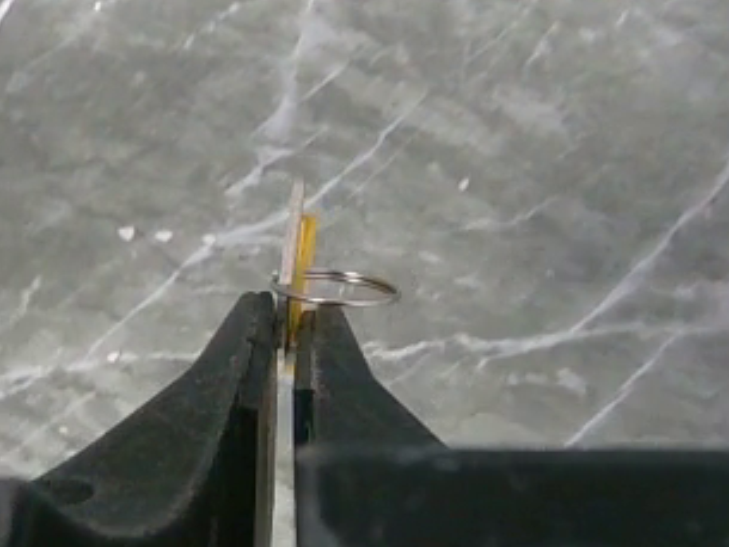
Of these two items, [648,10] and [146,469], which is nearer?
[146,469]

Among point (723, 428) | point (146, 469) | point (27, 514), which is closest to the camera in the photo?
point (27, 514)

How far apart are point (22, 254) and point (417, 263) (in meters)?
0.113

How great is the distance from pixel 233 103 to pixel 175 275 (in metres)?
0.052

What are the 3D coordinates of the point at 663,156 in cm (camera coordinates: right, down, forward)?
(8.4, -3.3, 26.7)

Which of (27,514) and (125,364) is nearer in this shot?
(27,514)

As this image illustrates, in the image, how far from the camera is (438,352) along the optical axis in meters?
0.263

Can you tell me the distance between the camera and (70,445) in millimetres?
262

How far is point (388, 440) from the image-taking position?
0.087 meters

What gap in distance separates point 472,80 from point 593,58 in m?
0.036

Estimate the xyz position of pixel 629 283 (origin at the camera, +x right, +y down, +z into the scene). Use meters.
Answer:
(0.073, 0.002, 0.264)

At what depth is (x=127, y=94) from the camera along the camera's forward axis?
270 mm

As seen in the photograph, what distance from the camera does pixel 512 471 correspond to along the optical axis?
35 mm

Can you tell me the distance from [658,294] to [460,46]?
9.0 cm

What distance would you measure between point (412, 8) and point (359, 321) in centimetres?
9.2

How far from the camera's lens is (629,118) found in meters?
0.268

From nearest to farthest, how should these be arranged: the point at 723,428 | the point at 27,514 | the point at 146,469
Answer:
the point at 27,514 < the point at 146,469 < the point at 723,428

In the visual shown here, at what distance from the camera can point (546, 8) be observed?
0.271 meters

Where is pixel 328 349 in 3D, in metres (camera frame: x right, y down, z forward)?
(-0.005, 0.009, 0.117)

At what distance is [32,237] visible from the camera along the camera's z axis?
10.51 inches

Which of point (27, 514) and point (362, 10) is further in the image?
point (362, 10)

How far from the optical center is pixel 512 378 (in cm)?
26.2
